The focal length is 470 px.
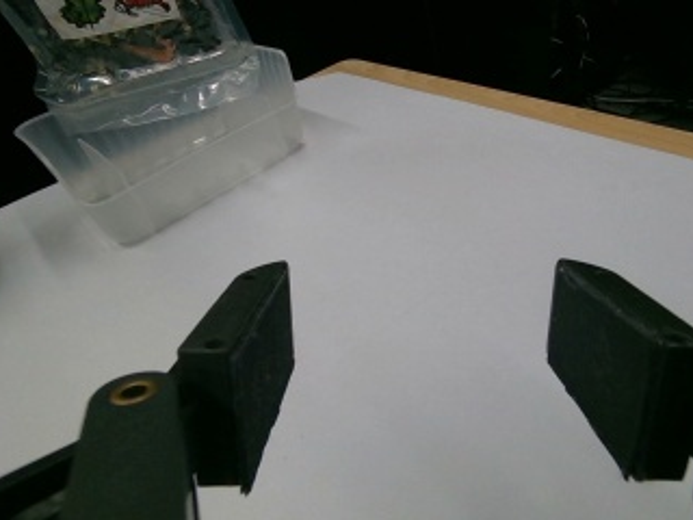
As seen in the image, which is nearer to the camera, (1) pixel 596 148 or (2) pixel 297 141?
(1) pixel 596 148

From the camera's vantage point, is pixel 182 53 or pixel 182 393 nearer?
pixel 182 393

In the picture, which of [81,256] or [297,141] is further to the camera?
[297,141]

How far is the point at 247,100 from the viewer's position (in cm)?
47.6

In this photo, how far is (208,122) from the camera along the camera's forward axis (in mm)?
473

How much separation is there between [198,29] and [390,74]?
0.856 feet

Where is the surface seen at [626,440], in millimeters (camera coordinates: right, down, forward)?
(45, 29, 72)

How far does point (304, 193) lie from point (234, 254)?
88 millimetres

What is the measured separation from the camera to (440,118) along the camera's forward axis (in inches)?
19.08

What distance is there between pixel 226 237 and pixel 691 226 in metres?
0.350

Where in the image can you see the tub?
(167, 152)

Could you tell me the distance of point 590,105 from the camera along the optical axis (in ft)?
5.675

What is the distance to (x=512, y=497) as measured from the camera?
8.01 inches

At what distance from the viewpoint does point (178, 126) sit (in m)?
0.467

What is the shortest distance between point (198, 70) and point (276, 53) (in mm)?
77

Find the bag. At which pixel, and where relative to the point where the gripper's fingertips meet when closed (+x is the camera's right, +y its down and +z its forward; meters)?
(131, 37), offset (-0.202, -0.198, 0.307)

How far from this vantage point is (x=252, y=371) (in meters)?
0.076

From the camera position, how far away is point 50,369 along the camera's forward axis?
33.5cm

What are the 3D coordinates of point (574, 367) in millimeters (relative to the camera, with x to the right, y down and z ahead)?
(45, 21, 88)
